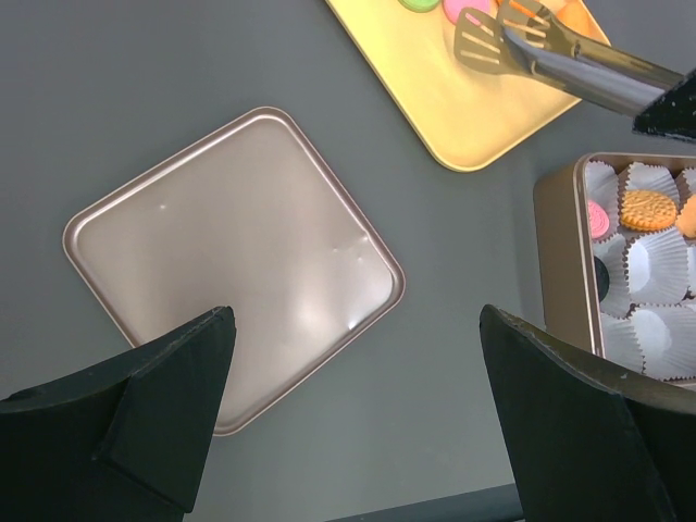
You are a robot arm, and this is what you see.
Suppose someone pokes the paper cup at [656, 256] so it slides left in the picture; does it go away from the centre or toward the centre of the frame?
toward the centre
Counting everything to the gripper's right as seen by the camera, is the orange cookie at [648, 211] one of the things counted?
yes
Which of left or right would make the claim 'the orange cookie isn't on the gripper's ___' the truth, judging by the camera view?
left
